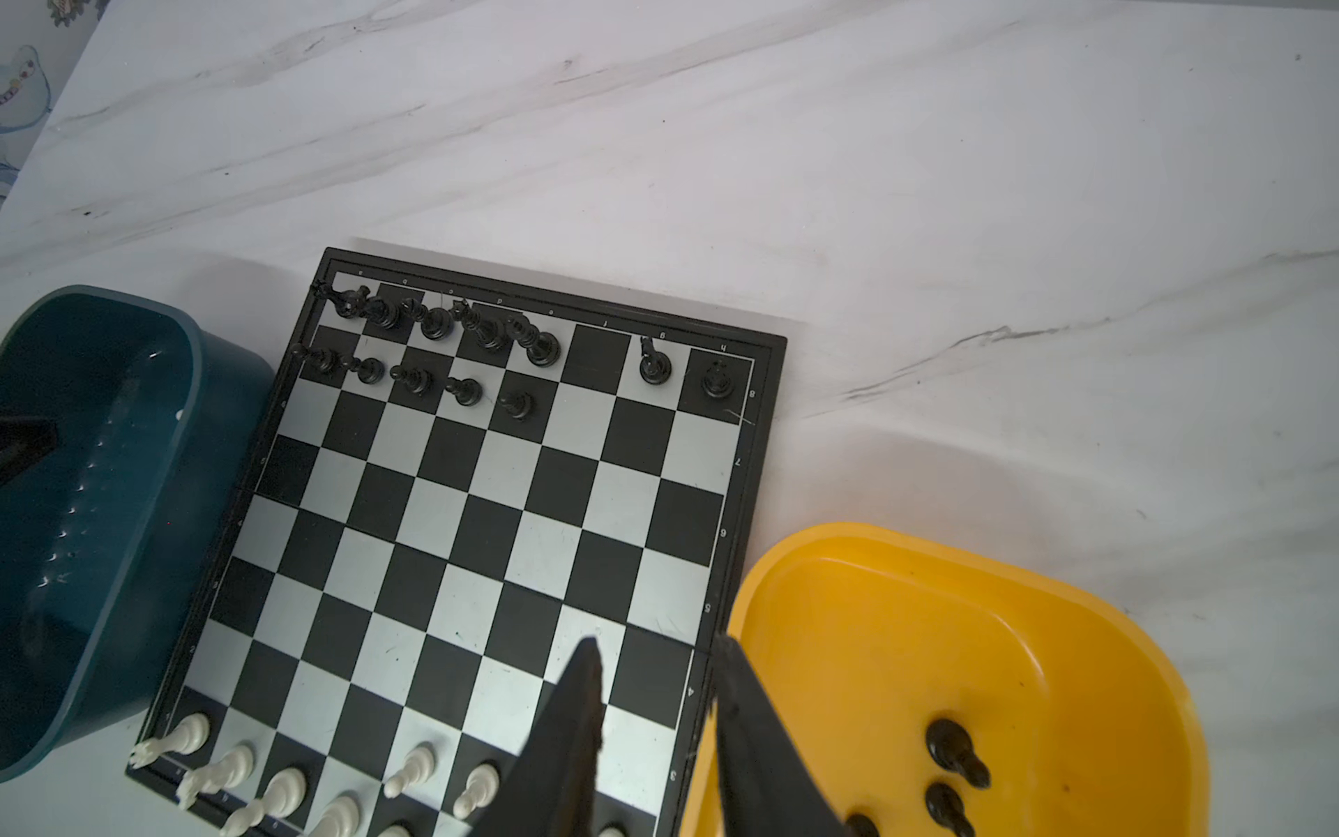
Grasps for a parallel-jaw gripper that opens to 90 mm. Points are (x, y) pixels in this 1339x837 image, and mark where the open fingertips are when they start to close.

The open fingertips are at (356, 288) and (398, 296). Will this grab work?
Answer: No

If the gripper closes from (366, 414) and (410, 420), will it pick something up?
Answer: No

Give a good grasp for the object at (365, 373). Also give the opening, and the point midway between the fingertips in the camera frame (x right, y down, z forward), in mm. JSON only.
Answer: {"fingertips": [[337, 375], [403, 360]], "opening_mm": 47, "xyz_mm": [-177, -17, 294]}

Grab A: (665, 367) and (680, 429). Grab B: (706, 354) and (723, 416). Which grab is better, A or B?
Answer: B

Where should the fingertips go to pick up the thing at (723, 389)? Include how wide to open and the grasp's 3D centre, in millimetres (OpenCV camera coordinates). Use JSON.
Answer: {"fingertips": [[711, 354], [727, 414]], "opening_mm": 33, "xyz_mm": [36, -6, 254]}

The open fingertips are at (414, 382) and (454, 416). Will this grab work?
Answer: No

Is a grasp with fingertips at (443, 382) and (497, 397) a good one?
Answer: Yes

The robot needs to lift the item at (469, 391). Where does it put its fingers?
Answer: [[443, 415], [495, 373]]

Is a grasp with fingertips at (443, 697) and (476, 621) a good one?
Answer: No

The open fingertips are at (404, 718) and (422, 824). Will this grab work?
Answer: Yes

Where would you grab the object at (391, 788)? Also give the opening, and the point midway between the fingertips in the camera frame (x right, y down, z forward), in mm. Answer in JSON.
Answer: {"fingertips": [[384, 816], [448, 718]], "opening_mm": 53, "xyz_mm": [-120, 177, 239]}

